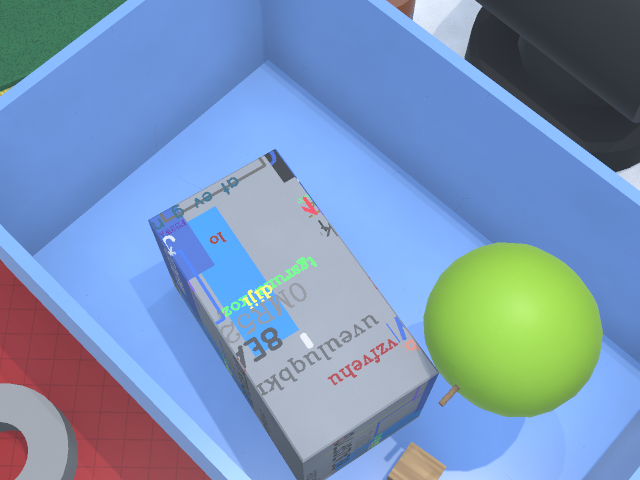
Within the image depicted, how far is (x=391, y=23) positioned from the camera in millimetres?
405

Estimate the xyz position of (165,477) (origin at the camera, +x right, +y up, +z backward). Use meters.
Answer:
(-0.076, -0.117, -0.435)

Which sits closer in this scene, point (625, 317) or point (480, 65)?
point (625, 317)

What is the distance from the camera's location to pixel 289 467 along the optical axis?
1.413 feet

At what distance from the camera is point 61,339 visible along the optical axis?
18.26 inches

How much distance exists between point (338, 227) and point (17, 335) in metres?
0.181

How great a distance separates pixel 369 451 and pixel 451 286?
127mm

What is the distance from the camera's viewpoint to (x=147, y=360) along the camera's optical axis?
0.456 meters

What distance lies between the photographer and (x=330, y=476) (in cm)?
43.2

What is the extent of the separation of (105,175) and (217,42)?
0.095m

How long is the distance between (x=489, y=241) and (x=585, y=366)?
153 millimetres

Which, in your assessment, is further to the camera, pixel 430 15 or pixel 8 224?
pixel 430 15

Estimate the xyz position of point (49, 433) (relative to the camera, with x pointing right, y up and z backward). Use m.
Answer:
(-0.131, -0.093, -0.425)

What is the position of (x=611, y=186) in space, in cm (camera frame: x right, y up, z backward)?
(12.2, 2.2, -36.8)

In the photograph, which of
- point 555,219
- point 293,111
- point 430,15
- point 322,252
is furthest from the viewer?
point 430,15

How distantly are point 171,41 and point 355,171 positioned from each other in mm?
127

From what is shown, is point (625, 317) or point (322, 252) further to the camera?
point (625, 317)

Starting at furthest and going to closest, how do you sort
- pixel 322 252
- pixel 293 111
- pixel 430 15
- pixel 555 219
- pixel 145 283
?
1. pixel 430 15
2. pixel 293 111
3. pixel 145 283
4. pixel 555 219
5. pixel 322 252

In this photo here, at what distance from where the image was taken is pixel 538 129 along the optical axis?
1.241ft

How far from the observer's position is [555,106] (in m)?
0.484

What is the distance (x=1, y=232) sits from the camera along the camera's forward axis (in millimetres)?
357

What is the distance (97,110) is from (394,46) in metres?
0.149

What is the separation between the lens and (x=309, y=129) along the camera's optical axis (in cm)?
51.4
